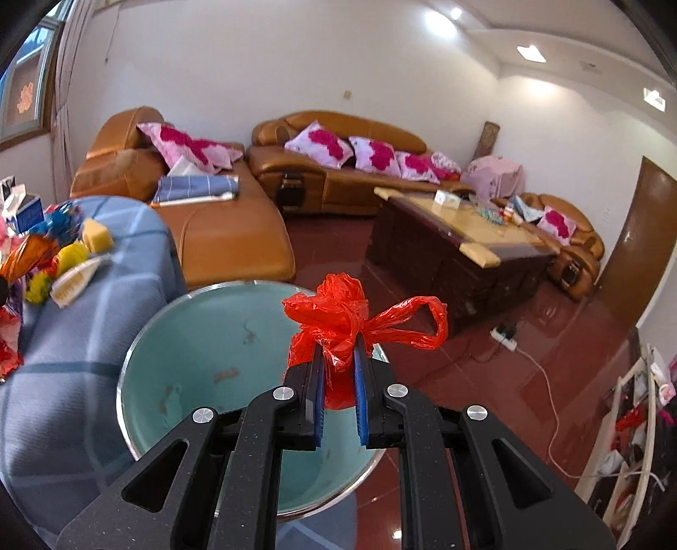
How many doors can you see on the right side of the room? One
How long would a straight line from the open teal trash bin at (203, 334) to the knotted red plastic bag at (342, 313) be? It's about 20.0 centimetres.
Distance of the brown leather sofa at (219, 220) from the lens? 84.9 centimetres, roughly.
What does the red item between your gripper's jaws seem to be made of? Thin plastic
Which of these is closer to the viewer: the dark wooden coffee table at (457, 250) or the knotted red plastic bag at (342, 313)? The knotted red plastic bag is closer.
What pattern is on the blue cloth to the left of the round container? A plaid pattern of pale lines
